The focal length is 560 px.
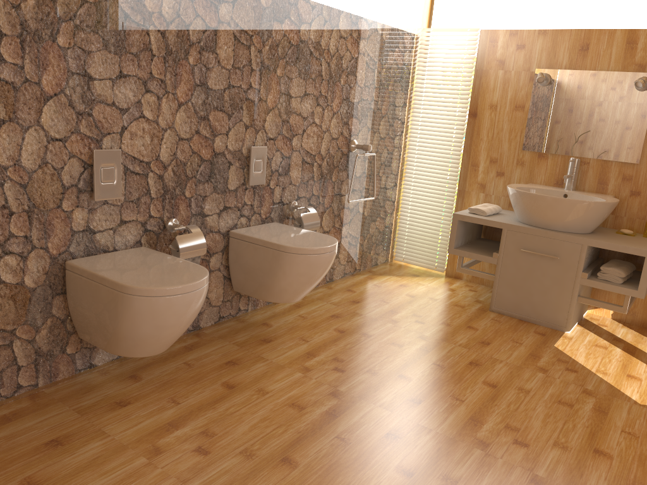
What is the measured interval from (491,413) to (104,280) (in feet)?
5.29

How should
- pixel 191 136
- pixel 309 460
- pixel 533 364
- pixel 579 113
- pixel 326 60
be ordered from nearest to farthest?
pixel 309 460
pixel 191 136
pixel 533 364
pixel 326 60
pixel 579 113

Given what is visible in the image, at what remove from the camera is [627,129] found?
337 centimetres

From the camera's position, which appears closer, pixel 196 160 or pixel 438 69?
pixel 196 160

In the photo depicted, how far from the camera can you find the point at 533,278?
334 cm

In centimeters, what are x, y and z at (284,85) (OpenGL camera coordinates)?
(-21, 83, -297)

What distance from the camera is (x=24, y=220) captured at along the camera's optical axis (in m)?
2.00

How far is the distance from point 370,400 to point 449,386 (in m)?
0.41

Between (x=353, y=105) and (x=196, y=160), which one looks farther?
(x=353, y=105)

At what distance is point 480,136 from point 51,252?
9.44 ft

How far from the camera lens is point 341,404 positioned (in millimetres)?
2282

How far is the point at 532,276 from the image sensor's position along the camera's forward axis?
334cm

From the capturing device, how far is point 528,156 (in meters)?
3.73

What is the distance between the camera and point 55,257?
6.96ft

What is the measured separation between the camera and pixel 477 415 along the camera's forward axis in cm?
229

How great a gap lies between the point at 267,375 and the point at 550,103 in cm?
252

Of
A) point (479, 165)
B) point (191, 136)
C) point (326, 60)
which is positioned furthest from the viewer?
point (479, 165)

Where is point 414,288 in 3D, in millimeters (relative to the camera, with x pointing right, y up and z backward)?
(627, -315, -3851)

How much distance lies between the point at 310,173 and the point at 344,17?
931mm

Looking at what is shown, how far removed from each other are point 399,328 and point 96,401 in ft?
5.33

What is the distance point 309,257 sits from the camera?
2664 millimetres

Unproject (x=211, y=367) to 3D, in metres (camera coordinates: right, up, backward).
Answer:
(-0.50, -0.56, -2.50)

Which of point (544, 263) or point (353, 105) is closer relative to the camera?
point (544, 263)
